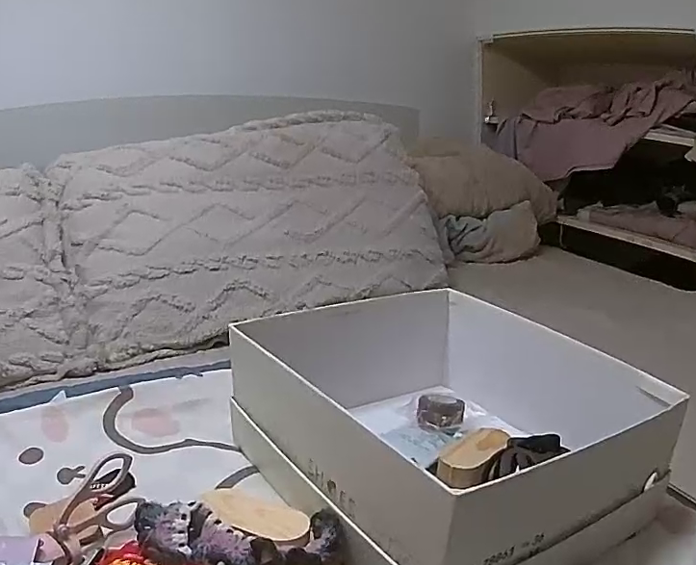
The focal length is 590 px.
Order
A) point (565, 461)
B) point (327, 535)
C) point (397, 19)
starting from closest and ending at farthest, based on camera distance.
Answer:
point (565, 461)
point (327, 535)
point (397, 19)

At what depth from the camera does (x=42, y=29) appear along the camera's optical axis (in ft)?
3.621

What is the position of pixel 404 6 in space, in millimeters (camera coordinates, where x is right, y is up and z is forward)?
(178, 792, 1551)

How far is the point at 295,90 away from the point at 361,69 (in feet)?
0.676

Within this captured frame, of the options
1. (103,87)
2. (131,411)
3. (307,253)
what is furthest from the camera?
(103,87)

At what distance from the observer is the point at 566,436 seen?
51.7cm

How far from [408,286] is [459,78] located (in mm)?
944

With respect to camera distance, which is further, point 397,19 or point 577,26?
point 397,19

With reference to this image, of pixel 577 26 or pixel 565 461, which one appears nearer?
pixel 565 461

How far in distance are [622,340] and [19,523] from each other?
89.2cm

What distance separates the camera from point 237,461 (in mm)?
503

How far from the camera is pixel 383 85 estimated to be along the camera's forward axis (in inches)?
62.02

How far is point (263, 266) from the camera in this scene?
3.003 ft

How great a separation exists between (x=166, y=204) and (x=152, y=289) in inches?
5.87

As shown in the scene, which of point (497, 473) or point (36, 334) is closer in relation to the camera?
point (497, 473)

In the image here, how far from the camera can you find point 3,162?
1.121 metres

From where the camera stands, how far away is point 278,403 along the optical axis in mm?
439

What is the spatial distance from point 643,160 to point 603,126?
0.164 metres

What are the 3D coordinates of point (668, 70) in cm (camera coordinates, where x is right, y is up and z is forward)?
(86.2, 61.9, 136.8)

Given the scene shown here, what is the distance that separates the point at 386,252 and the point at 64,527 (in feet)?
2.507

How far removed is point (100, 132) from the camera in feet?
4.011

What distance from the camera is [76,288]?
0.813 m

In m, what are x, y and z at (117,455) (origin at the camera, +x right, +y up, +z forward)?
(-0.208, -0.152, 0.489)
